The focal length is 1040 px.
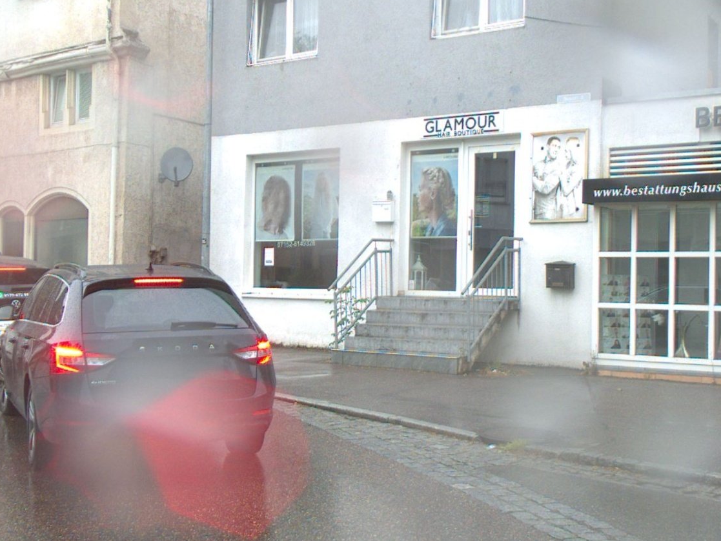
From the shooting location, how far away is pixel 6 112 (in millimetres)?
23540

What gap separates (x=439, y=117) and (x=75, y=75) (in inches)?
376

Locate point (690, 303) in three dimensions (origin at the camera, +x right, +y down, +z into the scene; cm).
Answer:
(433, 40, 1370)

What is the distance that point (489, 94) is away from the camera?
1583 cm

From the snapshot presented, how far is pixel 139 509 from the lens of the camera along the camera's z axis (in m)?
6.98

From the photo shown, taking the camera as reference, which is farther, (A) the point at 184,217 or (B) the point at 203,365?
(A) the point at 184,217

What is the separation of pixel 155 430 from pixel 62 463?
0.64 metres

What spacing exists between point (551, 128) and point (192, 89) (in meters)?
9.93

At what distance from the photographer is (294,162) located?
18.4m

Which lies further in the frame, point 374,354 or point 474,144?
point 474,144

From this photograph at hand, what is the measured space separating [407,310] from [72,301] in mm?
9259

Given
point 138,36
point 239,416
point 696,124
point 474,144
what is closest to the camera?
point 239,416

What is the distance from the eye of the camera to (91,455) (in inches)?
274

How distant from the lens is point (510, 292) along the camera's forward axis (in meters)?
15.7

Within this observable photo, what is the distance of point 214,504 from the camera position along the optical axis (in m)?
7.11

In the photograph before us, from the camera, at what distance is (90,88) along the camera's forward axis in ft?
80.9

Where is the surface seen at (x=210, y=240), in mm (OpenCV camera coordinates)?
(-2723, -515, 18841)

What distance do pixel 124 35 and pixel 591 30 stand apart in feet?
32.3

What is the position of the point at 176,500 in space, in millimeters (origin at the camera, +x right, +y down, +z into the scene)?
(-1252, 1494, 7078)

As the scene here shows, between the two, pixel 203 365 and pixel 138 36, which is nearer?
pixel 203 365

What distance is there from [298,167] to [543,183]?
4903mm

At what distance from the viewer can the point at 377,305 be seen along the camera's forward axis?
1692 cm

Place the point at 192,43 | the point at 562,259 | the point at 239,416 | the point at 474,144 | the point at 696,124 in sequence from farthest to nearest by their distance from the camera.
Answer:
the point at 192,43, the point at 474,144, the point at 562,259, the point at 696,124, the point at 239,416
